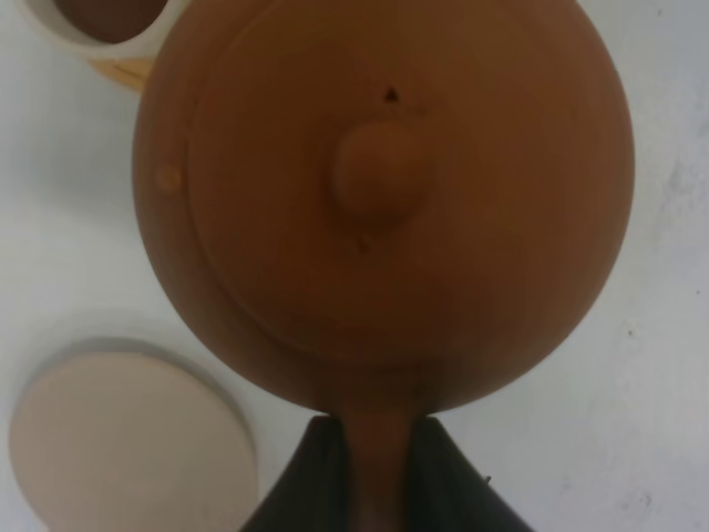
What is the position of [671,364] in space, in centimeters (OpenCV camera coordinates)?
(12.2, 3.8, 26.0)

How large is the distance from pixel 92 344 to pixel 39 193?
66 mm

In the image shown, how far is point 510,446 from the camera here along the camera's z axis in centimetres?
29.0

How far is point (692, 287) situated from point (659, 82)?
2.99 inches

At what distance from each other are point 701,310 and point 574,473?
0.089 m

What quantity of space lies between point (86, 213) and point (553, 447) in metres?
0.214

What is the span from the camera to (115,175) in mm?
261

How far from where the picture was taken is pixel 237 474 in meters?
0.271

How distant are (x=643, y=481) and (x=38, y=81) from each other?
0.287 metres

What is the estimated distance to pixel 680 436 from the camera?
27.1cm

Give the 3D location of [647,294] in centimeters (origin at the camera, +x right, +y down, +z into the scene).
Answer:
(10.9, 1.1, 25.1)

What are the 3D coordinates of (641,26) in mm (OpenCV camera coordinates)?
(92, -76, 217)

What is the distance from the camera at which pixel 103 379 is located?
268 mm

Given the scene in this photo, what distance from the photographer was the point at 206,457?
272mm

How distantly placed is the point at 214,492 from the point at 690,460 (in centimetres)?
19.3

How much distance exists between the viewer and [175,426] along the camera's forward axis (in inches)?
10.61

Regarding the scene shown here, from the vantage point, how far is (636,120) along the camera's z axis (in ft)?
0.743

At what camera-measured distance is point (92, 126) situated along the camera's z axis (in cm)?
25.6
